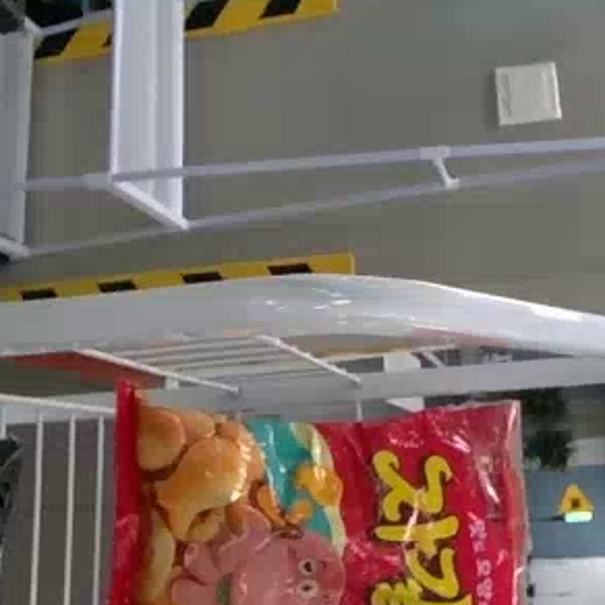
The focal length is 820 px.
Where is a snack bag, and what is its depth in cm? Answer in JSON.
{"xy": [313, 572], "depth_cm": 37.3}
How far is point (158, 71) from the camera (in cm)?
158.7
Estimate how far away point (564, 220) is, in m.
1.503
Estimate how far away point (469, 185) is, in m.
1.426
